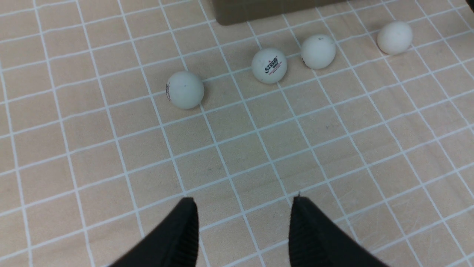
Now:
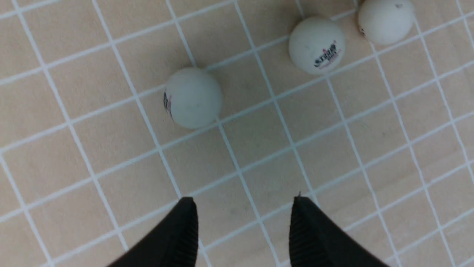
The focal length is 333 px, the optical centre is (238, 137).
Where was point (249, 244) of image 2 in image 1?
[220, 195]
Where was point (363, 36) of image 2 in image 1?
[306, 66]
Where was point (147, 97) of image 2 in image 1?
[158, 95]
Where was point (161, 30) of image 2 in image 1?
[171, 61]
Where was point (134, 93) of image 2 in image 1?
[150, 93]
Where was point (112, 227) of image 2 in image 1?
[122, 171]
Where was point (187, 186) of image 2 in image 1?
[178, 150]
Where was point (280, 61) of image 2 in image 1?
[248, 79]
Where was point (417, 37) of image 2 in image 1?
[348, 68]
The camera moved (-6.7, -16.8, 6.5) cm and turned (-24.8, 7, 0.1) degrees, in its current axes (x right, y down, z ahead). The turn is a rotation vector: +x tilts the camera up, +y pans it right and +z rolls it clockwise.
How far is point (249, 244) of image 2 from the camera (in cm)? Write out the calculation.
Same point in image 1: (220, 195)
Lens distortion: small
Corrected for the turn = (220, 195) rotated by (24.8, -7, -0.1) degrees = (177, 48)
Parallax in y = 48 - 244 = -196 px
Pixels from centre = 48 - 137 = -89 px
Depth = (focal length × move down - pixels from centre × move ahead) / parallax = (333 × (-16.8) - (-89) × 6.5) / (-196) = (-5594.4 - (-578.5)) / (-196) = -5015.9 / (-196) = 25.6 cm
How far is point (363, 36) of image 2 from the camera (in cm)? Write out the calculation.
Same point in image 1: (306, 66)
Lens distortion: small
Corrected for the turn = (306, 66) rotated by (24.8, -7, -0.1) degrees = (274, -109)
Parallax in y = -109 - 36 = -145 px
Pixels from centre = -109 - 137 = -246 px
Depth = (focal length × move down - pixels from centre × move ahead) / parallax = (333 × (-16.8) - (-246) × 6.5) / (-145) = (-5594.4 - (-1599)) / (-145) = -3995.4 / (-145) = 27.6 cm
